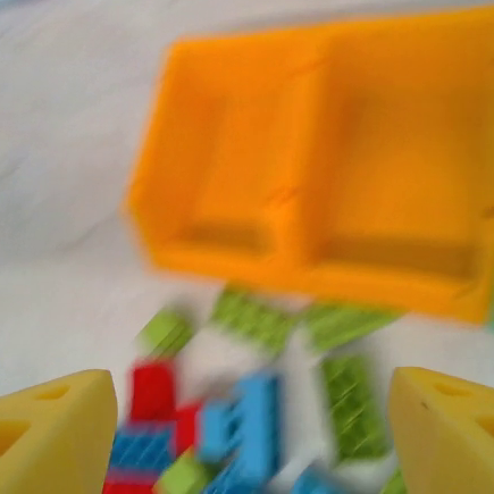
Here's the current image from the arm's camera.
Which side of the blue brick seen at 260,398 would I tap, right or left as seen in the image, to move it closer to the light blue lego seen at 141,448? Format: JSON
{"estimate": "right"}
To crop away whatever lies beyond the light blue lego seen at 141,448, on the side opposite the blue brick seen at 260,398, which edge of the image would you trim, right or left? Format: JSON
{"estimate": "left"}
